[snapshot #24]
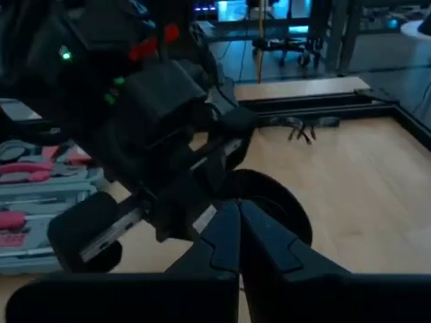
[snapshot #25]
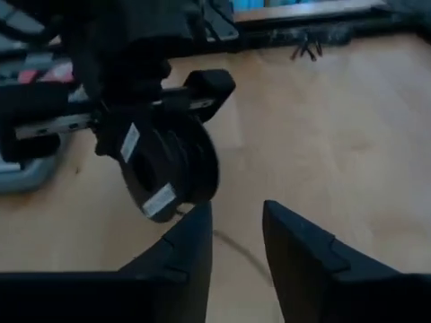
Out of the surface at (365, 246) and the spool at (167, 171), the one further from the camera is the surface at (365, 246).
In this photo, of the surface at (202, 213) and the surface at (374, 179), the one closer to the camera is the surface at (202, 213).
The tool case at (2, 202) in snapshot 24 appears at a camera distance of 38 centimetres.
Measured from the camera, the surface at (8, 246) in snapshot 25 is 25 centimetres away.
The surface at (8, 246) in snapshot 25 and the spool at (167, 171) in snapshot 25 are 18 centimetres apart.
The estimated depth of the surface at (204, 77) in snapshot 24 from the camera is 20 centimetres.
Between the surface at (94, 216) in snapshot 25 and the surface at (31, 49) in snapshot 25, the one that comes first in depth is the surface at (94, 216) in snapshot 25.
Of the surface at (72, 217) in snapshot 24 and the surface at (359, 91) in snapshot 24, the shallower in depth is the surface at (72, 217) in snapshot 24.
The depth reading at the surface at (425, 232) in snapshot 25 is 23 centimetres.
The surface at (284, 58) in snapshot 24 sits 281 centimetres from the camera.
